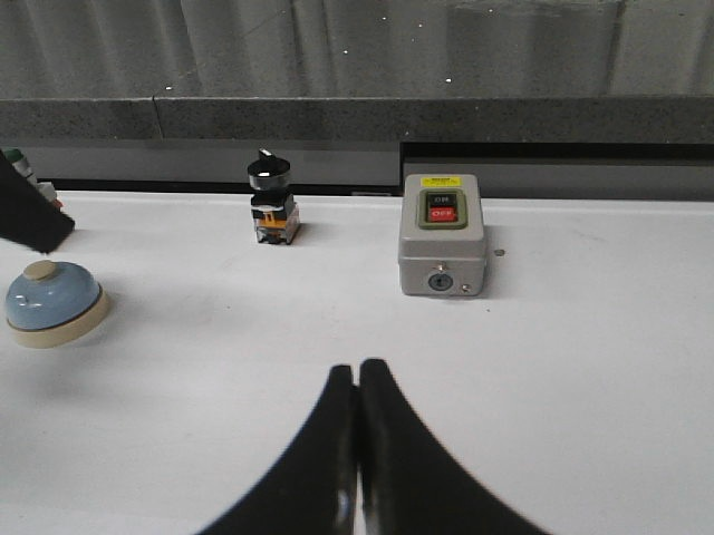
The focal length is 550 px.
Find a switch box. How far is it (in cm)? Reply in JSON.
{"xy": [442, 236], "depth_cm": 36.4}
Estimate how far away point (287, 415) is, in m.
0.31
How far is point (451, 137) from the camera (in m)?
0.47
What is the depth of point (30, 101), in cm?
51.6
